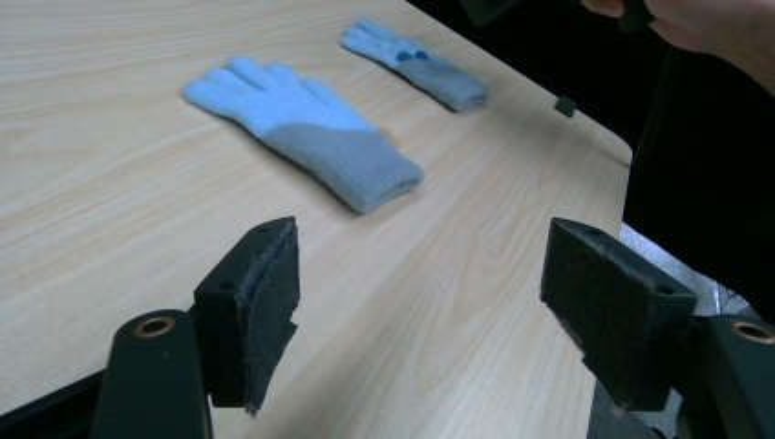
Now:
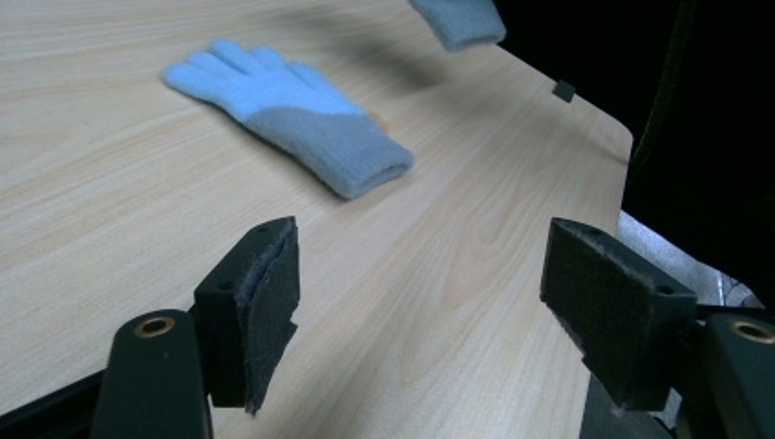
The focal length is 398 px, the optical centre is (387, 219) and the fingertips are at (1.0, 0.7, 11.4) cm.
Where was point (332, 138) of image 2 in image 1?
[346, 154]
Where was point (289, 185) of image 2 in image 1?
[306, 199]
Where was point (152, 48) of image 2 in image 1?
[173, 64]
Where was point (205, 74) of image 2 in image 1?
[224, 90]
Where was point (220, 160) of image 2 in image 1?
[239, 174]
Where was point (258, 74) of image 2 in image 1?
[274, 90]
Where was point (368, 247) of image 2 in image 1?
[381, 261]
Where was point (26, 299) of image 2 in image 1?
[64, 308]
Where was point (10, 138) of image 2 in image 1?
[43, 153]
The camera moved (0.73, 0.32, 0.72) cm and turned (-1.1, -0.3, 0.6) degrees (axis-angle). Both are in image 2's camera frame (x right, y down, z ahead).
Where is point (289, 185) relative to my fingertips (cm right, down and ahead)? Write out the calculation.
Match in image 1: (306, 199)
Lens distortion: small
Corrected for the turn = (306, 199) rotated by (1.1, 0.3, -0.6) degrees = (308, 192)
Disparity in x = 308 - 289 = 19 px
Pixels from centre = 308 - 387 = -79 px
Depth = (focal length * move right - pixels from centre * move ahead) / disparity = (398 * 0.73 - (-79) * 0.72) / 19 = (290.54 - (-56.88)) / 19 = 347.42 / 19 = 18.3 cm
Right of the camera = (x - centre x) * depth / focal length = (289 - 387) * 18.3 / 398 = -4.5 cm
Down from the camera = (y - centre y) * depth / focal length = (185 - 219) * 18.3 / 398 = -1.6 cm
Offset = (right, down, depth) - fingertips = (-4.5, -1.6, 18.3) - (1.0, 0.7, 11.4) = (-5.5, -2.3, 6.9) cm
If I closed now, would that point be between the fingertips? no
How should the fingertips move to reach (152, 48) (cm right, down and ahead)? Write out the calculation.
Match in image 1: (173, 64)
Lens distortion: small
Corrected for the turn = (173, 64) rotated by (1.1, 0.3, -0.6) degrees = (172, 58)
Disparity in x = 172 - 152 = 20 px
Pixels from centre = 172 - 387 = -215 px
Depth = (focal length * move right - pixels from centre * move ahead) / disparity = (398 * 0.73 - (-215) * 0.72) / 20 = (290.54 - (-154.8)) / 20 = 445.34 / 20 = 22.3 cm
Right of the camera: about -13.3 cm
Down from the camera: about -9.7 cm
Offset = (right, down, depth) - fingertips = (-13.3, -9.7, 22.3) - (1.0, 0.7, 11.4) = (-14.3, -10.4, 10.9) cm
If I closed now, would that point be between the fingertips? no
